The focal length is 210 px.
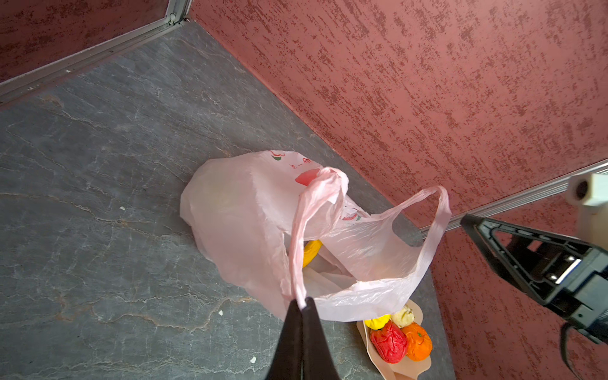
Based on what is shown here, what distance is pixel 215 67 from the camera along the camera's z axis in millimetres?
530

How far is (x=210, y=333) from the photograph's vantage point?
0.952 ft

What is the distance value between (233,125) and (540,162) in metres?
0.966

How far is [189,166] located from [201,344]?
253mm

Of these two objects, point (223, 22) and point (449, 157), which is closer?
point (223, 22)

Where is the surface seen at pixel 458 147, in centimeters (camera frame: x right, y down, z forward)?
(51.7, -12.8, 70.8)

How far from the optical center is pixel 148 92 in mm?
382

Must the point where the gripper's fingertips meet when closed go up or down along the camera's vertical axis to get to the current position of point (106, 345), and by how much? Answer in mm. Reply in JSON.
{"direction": "down", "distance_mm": 104}

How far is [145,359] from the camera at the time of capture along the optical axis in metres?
0.241

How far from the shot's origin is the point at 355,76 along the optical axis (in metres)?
0.609

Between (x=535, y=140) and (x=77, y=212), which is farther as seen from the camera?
(x=535, y=140)

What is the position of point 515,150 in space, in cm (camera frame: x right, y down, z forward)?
(68.4, -11.5, 68.5)

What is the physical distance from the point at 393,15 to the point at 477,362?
98.2 cm

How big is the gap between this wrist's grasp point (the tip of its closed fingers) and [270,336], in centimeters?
30.3

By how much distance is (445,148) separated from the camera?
2.354 feet

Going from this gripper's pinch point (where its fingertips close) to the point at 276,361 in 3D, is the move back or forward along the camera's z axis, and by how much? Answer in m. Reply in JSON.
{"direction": "back", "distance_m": 0.030}

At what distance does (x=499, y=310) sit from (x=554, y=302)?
704mm

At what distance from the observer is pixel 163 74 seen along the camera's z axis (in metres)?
0.419

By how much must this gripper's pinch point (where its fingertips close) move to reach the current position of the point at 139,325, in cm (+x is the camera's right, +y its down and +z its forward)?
(-18.8, 9.8, 15.5)

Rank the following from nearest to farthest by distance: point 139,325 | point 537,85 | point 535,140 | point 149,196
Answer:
point 139,325 → point 149,196 → point 537,85 → point 535,140

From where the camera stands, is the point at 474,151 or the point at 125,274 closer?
the point at 125,274

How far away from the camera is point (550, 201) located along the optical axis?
0.748 metres

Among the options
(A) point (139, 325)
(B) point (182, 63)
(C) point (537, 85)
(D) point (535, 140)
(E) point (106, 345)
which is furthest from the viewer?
(D) point (535, 140)

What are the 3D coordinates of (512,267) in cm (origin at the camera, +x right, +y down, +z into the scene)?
(21.1, 7.4, 21.4)

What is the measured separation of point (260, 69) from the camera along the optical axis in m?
0.640

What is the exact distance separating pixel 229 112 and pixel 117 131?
0.222 m

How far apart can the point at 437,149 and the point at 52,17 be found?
0.925 m
